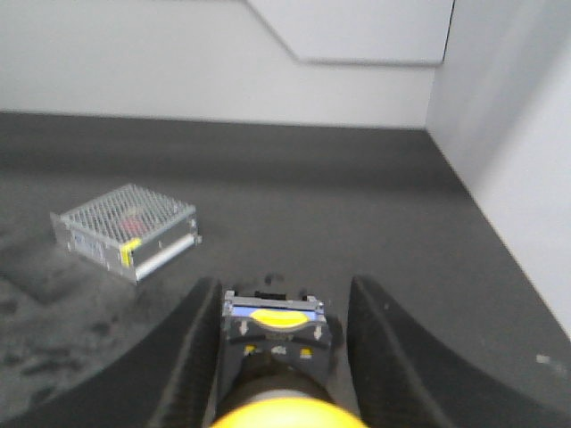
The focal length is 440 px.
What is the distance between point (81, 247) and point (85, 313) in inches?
3.60

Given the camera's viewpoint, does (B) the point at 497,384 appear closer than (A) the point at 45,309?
Yes

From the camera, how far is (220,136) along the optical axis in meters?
0.82

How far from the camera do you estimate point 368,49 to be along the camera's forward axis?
31.65 inches

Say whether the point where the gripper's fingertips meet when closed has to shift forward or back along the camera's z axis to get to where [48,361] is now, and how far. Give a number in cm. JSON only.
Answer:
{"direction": "forward", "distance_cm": 23.6}

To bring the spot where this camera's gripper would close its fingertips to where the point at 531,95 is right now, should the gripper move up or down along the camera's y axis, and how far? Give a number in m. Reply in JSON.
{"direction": "up", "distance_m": 0.144}

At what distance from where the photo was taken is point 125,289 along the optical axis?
0.44 m

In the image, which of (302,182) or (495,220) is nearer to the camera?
(495,220)

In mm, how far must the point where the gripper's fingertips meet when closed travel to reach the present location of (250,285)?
330

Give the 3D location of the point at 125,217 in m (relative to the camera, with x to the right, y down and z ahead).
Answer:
(-0.174, 0.019, 0.485)

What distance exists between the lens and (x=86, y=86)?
895 mm

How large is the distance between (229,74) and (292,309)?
798mm

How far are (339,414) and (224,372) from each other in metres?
0.04

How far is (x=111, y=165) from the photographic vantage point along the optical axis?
697 mm

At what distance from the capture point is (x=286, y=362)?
110mm

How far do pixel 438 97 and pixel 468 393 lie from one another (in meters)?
0.82

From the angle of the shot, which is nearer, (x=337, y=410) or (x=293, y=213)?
(x=337, y=410)

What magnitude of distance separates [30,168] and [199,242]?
353 mm

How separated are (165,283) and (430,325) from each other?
0.843 feet

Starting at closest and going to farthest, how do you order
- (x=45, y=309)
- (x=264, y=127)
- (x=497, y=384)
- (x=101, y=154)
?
(x=497, y=384), (x=45, y=309), (x=101, y=154), (x=264, y=127)

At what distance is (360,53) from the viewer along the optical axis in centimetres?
80.8

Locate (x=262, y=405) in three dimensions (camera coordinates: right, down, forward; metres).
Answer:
(-0.004, 0.035, 0.075)

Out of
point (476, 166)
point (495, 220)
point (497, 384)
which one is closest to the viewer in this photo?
point (497, 384)

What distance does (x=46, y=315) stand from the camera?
0.40 meters

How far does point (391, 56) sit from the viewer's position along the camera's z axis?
2.645 ft

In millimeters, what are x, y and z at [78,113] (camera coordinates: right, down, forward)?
(-427, -179, 921)

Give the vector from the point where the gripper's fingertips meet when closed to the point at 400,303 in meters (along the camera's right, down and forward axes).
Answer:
(0.111, 0.070, 0.304)
